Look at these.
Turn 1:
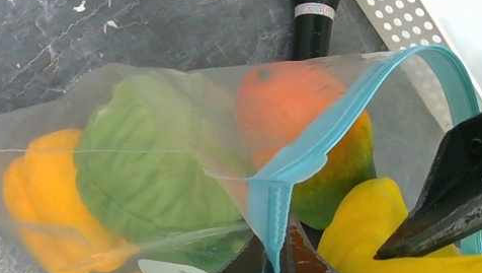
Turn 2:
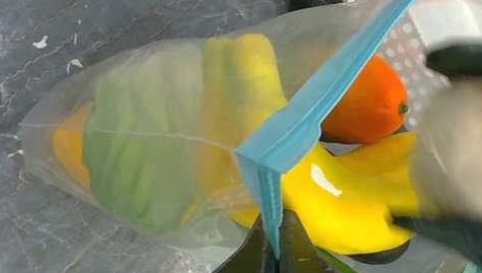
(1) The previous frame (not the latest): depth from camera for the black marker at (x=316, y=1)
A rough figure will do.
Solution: The camera is 39 cm from the black marker at (x=316, y=1).
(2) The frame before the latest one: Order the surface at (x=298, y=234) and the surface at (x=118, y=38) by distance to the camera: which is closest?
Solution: The surface at (x=298, y=234) is closer to the camera.
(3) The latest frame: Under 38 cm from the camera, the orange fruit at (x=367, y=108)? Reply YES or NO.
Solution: YES
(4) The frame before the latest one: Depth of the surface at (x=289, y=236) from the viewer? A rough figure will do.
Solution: 12 cm from the camera.
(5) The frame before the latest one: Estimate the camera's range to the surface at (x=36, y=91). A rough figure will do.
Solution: Estimated at 34 cm.
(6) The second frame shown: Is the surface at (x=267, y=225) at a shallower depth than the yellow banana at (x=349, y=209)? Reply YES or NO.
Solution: YES
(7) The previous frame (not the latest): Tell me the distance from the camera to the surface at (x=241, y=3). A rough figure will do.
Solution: Roughly 41 cm.
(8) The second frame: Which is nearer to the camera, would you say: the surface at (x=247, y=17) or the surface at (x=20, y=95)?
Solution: That's the surface at (x=20, y=95).
